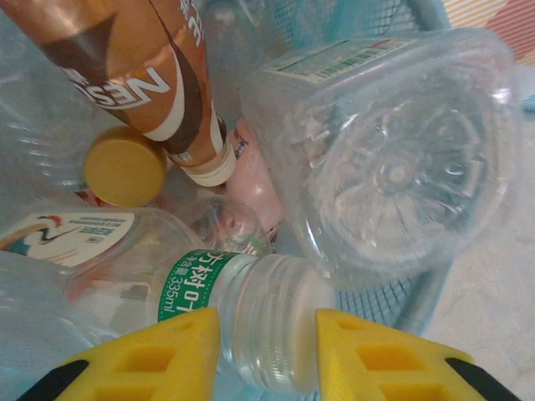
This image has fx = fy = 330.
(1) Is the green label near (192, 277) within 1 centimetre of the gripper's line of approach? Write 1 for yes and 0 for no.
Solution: 0
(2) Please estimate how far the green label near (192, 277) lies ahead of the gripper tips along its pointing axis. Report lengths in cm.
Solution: roughly 1.9 centimetres
